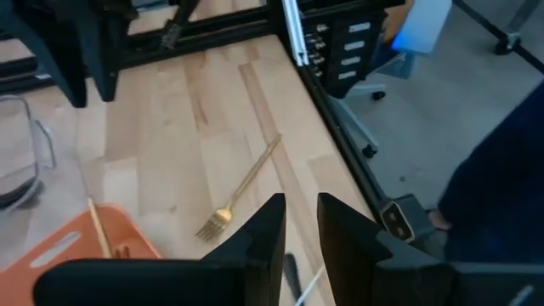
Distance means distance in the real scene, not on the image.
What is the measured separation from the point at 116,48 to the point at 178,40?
309 mm

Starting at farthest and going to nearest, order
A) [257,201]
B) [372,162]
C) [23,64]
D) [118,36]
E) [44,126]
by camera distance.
[372,162], [23,64], [44,126], [257,201], [118,36]

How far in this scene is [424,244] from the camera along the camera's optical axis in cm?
27.6

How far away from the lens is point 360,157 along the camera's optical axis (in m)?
0.38

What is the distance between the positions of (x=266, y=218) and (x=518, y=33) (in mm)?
2269

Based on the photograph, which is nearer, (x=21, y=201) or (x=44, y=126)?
(x=21, y=201)

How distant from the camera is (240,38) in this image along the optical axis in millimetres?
534

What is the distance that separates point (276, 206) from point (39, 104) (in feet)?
1.86

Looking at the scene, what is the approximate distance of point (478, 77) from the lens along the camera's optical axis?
1.52 meters

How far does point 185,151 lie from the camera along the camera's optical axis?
40.6 centimetres

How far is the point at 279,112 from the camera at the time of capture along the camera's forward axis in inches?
17.23

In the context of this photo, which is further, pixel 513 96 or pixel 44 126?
pixel 513 96

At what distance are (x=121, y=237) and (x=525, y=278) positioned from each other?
35.6cm

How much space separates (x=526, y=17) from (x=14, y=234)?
2480 millimetres

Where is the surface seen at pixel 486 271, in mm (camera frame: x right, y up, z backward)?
(27, -15, -35)

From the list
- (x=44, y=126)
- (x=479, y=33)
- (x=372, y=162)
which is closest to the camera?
(x=44, y=126)

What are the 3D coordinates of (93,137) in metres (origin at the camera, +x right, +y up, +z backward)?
(-0.284, 0.029, -0.428)

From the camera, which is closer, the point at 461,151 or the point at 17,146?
the point at 17,146

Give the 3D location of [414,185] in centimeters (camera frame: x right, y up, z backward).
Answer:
(61.6, -13.2, -120.7)

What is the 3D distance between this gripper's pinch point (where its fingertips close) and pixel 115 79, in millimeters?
201

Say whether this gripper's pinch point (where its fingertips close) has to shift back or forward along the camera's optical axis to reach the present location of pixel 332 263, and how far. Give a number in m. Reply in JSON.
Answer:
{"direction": "back", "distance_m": 0.025}

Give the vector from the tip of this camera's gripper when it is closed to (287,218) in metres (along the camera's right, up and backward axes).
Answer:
(0.006, -0.060, -0.235)

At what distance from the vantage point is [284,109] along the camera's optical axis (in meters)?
0.44

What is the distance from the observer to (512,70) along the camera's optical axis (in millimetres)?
1543

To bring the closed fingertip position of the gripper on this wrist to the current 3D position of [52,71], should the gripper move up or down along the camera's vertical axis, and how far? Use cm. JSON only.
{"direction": "up", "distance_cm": 8.5}

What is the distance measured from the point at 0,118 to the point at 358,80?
28.82 inches

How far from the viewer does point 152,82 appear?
488 mm
